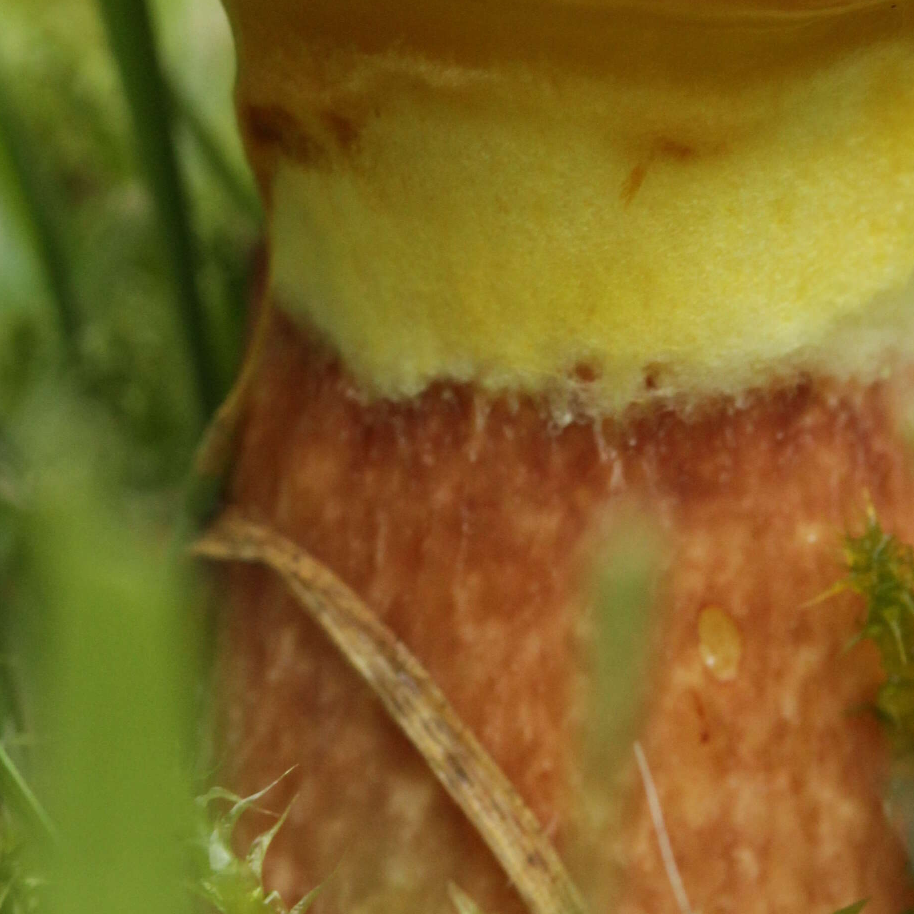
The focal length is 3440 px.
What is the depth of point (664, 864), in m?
0.119
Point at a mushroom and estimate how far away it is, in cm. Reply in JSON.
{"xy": [608, 4], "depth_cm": 10.9}
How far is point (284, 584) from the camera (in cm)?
12.6
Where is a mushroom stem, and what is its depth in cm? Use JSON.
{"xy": [517, 651], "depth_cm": 12.0}
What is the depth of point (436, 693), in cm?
12.1
